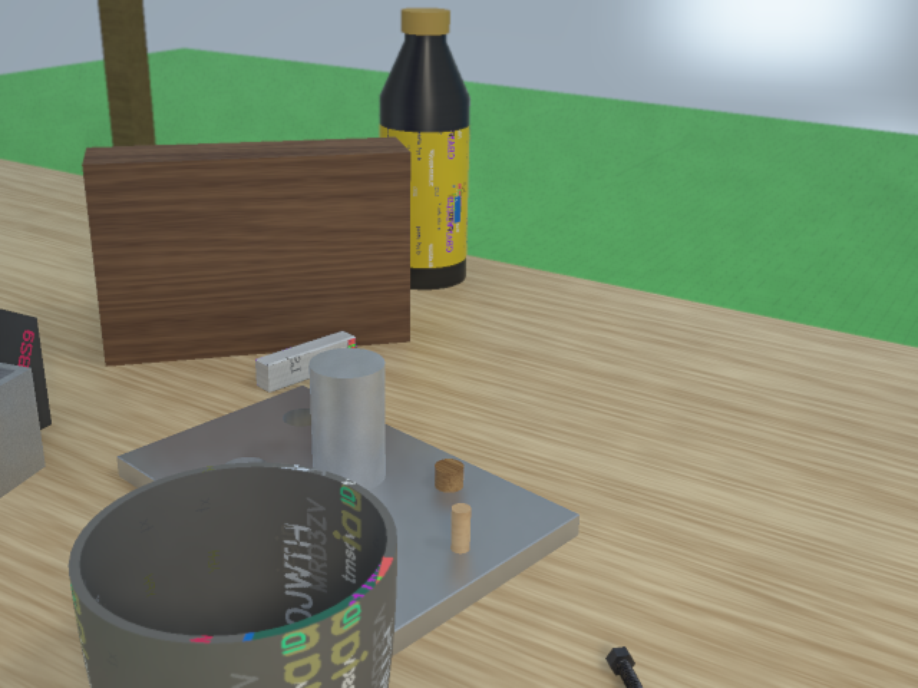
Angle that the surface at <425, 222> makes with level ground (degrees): 90 deg
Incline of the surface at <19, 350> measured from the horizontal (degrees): 68 deg
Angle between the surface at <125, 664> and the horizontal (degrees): 89 deg
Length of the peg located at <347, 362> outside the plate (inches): 2 inches
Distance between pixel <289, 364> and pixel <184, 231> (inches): 3 inches
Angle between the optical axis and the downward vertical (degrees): 67 deg
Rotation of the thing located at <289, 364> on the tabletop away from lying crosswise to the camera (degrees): 45 deg
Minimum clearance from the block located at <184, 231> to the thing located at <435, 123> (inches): 2 inches
